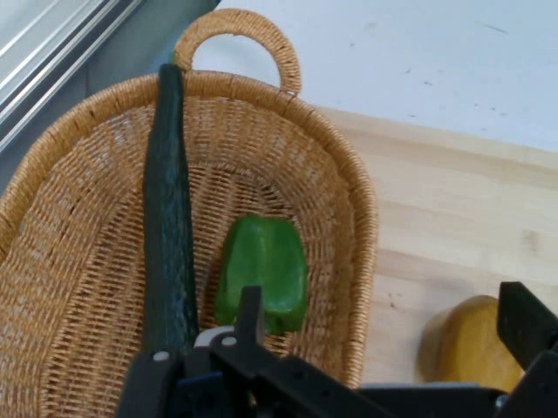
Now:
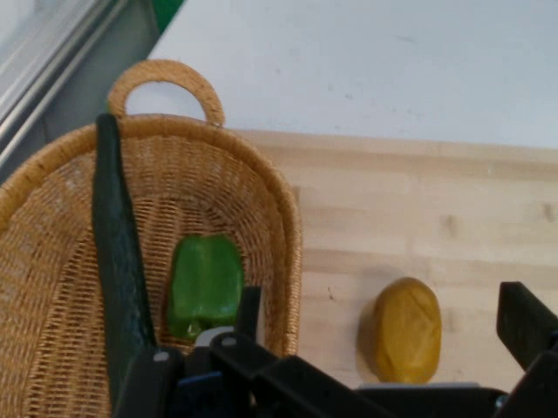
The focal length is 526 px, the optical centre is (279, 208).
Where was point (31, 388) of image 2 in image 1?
[53, 359]
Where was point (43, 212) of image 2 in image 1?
[86, 166]
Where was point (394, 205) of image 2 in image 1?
[472, 211]
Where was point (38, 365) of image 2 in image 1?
[63, 334]
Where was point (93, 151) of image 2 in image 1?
[150, 106]
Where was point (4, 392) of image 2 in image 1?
[23, 359]
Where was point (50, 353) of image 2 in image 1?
[77, 323]
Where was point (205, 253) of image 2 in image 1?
[265, 236]
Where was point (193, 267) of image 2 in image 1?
[252, 250]
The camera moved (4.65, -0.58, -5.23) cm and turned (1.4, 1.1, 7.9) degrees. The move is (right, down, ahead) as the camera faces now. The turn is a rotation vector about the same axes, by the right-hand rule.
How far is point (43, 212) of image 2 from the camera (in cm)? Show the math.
Same point in image 1: (86, 166)
Lens distortion: small
Corrected for the turn = (86, 166) rotated by (-1.4, -1.1, -7.9) degrees = (72, 206)
Shift in x = 72 - 43 = 29 px
Pixels from centre = 72 - 279 = -207 px
Depth = (focal length · move right - pixels from centre · move ahead) / shift = (526 · 4.65 - (-207) · (-5.23)) / 29 = (2445.9 - 1082.61) / 29 = 1363.29 / 29 = 47.0 cm
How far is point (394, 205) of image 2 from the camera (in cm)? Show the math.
Same point in image 1: (472, 211)
Lens distortion: small
Corrected for the turn = (472, 211) rotated by (-1.4, -1.1, -7.9) degrees = (460, 198)
Shift in x = 460 - 394 = 66 px
Pixels from centre = 460 - 279 = 181 px
Depth = (focal length · move right - pixels from centre · move ahead) / shift = (526 · 4.65 - 181 · (-5.23)) / 66 = (2445.9 - (-946.63)) / 66 = 3392.53 / 66 = 51.4 cm
